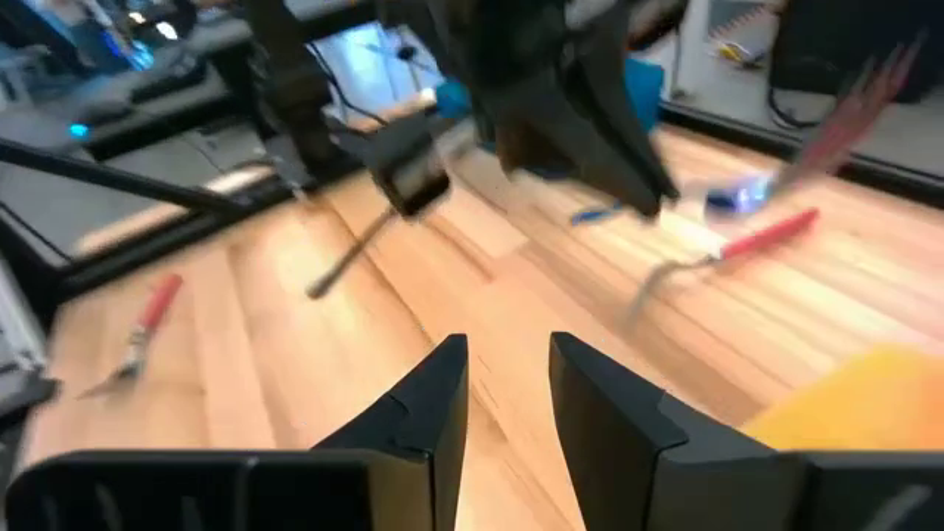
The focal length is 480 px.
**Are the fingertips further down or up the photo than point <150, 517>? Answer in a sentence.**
In the photo, the fingertips appear further up.

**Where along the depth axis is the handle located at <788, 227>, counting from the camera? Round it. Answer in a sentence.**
The depth of the handle located at <788, 227> is 38 cm.

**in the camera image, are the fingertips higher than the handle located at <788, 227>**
No.

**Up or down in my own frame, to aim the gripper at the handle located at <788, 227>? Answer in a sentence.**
In the end effector's frame, pointing straight at the handle located at <788, 227> requires the gripper to move down.

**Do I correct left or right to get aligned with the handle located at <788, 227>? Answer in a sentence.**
To reach the handle located at <788, 227>, the hand has to go right.

